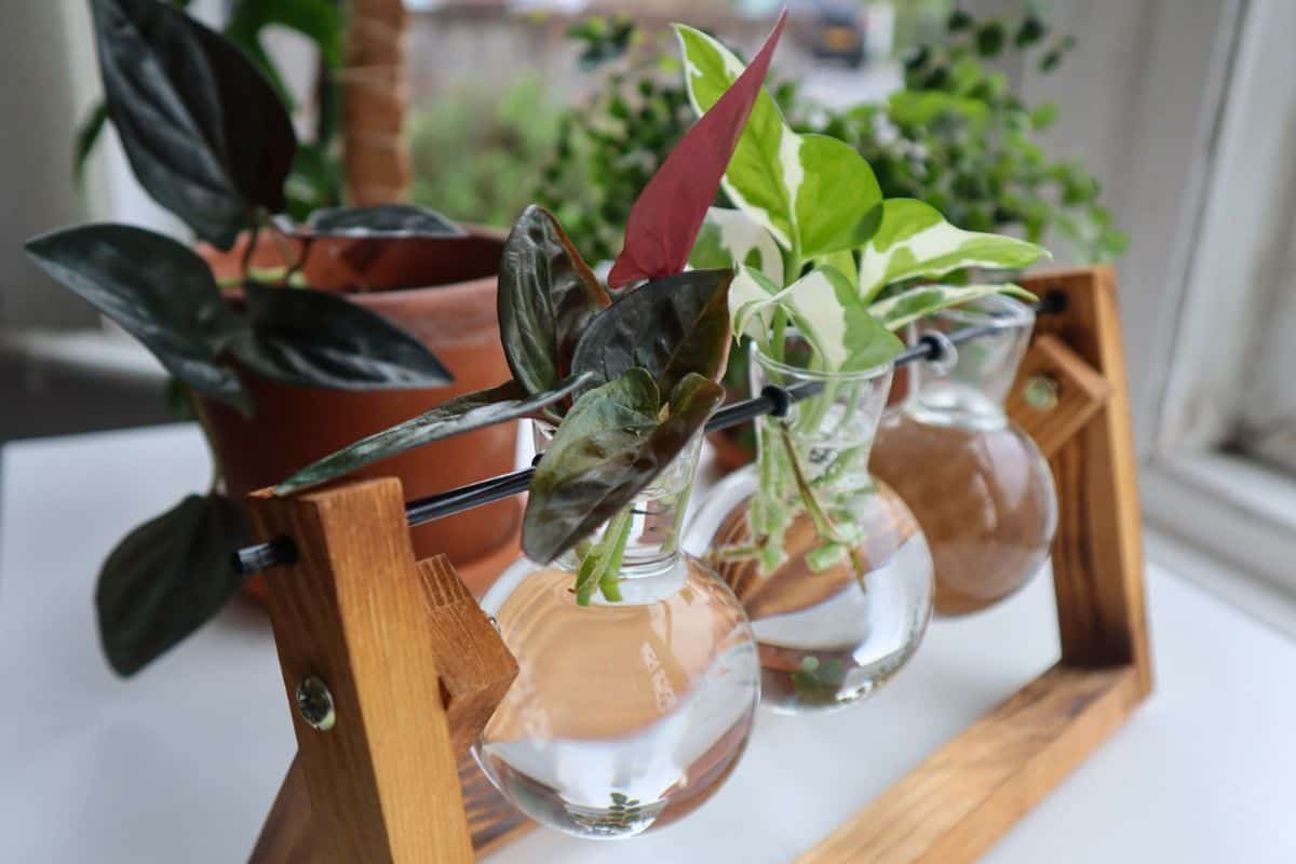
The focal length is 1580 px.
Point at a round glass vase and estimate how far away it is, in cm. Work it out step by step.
Location: (622, 677)
Edges: (579, 833), (700, 436)
Size in the image = √((700 - 579)² + (833 - 436)²) = 415 px
Real size ≈ 11.6 cm
Distance = focal length · real size / size in the image = 1580 · 11.6 / 415 = 44.2 cm
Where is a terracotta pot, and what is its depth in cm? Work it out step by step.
Location: (362, 415)
Edges: (338, 239), (475, 591)
Size in the image = √((475 - 338)² + (591 - 239)²) = 378 px
Real size ≈ 14.4 cm
Distance = focal length · real size / size in the image = 1580 · 14.4 / 378 = 60.2 cm
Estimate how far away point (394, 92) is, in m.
0.84
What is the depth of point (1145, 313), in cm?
87.5
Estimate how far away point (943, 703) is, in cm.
61.4
